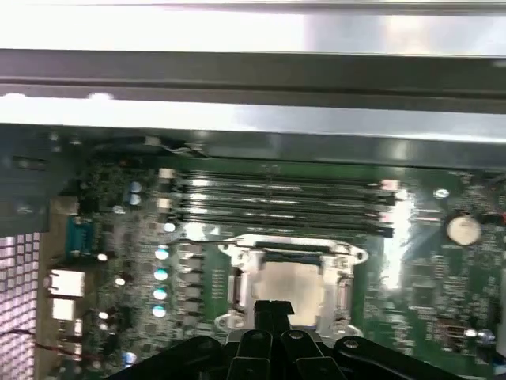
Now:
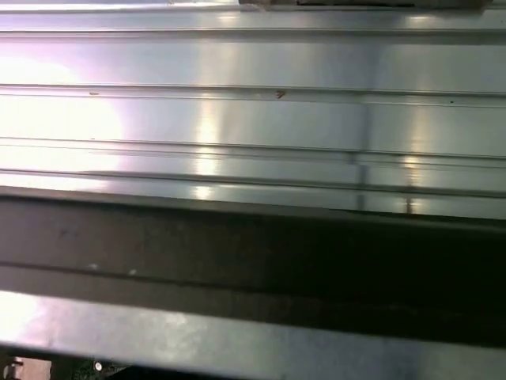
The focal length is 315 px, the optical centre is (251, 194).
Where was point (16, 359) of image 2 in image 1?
[54, 271]
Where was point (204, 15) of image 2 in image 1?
out of view
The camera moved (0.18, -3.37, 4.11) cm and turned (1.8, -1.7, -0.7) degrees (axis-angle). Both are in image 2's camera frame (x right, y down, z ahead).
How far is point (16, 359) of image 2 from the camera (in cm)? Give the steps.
Match in image 1: (54, 271)
Lens distortion: small
Corrected for the turn = (54, 271) rotated by (-1.8, 1.7, 0.7) degrees = (64, 278)
Shift in y = 278 − 359 = -81 px
Pixels from centre = 278 − 194 = 84 px
Depth = (focal length × move down − pixels from centre × move ahead) / shift = (315 × (-3.37) − 84 × 4.11) / (-81) = (-1061.55 − 345.24) / (-81) = -1406.79 / (-81) = 17.4 cm
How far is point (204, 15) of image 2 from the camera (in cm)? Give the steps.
Match in image 1: out of view, so can't triangulate
Estimated depth ≈ 21.6 cm
